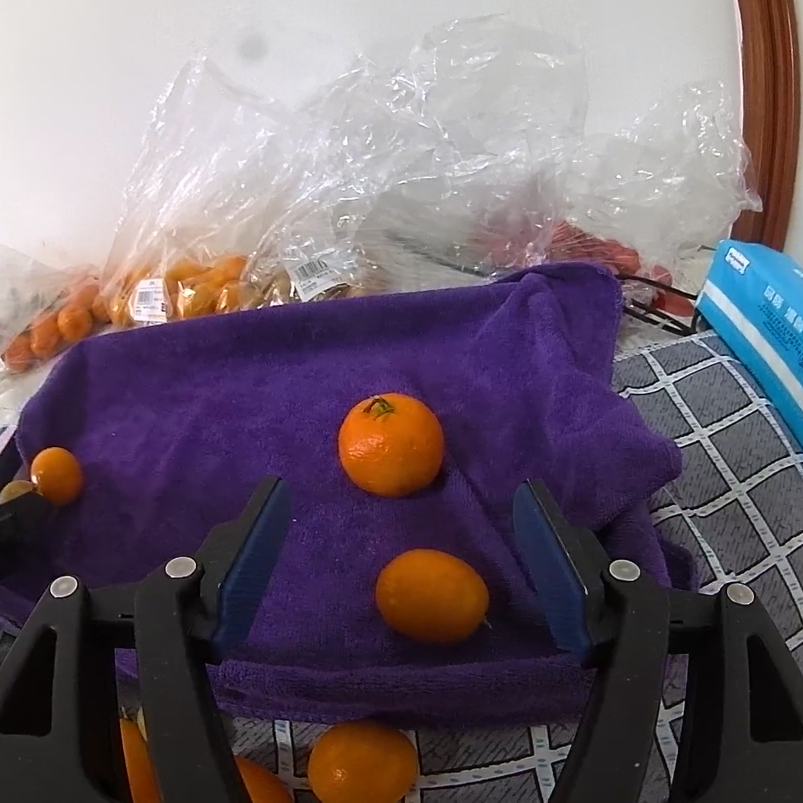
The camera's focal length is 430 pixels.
1. Does the large orange at 388,440 measure less than 3 cm from side to side?
No.
2. Which is closer to the camera if you compare the grey checked cloth at 752,499 and the oval orange fruit at 430,595? Tell me briefly.
It looks like the oval orange fruit is nearer.
